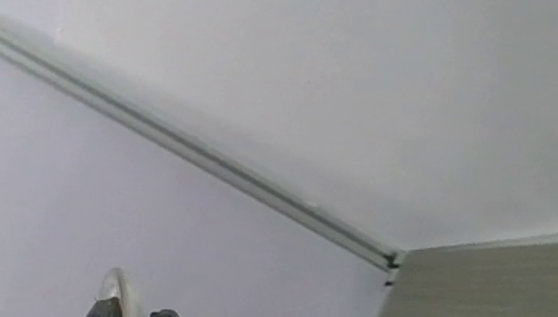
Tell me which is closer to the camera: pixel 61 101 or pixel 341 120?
pixel 341 120

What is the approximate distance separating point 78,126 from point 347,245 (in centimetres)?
45.3

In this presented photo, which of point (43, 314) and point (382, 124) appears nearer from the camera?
point (382, 124)

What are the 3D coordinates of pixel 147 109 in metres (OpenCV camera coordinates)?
(-0.189, -0.070, 0.945)

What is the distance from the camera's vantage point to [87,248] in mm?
911

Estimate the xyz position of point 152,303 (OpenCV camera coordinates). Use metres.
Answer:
(-0.184, 0.211, 0.936)

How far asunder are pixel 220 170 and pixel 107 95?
200mm

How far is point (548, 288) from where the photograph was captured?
740 millimetres

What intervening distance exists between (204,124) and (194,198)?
0.128 metres

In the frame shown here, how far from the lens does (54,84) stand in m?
0.927

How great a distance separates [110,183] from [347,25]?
1.547 ft

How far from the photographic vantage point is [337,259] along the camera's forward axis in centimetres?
107.3

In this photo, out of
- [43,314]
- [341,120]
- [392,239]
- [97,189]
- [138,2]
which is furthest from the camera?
[392,239]

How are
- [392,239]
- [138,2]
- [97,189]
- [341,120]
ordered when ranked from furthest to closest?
[392,239] > [97,189] > [341,120] > [138,2]

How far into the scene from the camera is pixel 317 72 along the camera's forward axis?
2.282ft

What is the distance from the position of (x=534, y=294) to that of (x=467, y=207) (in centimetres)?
12.6

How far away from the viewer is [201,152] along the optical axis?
3.238ft

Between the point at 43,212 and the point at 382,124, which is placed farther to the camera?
the point at 43,212

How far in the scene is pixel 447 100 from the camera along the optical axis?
2.132 ft

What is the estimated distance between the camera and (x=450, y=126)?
0.687m

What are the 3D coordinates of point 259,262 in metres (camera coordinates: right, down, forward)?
(-0.032, 0.159, 1.017)

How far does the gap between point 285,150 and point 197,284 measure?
0.244 metres

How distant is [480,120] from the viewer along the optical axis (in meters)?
0.658
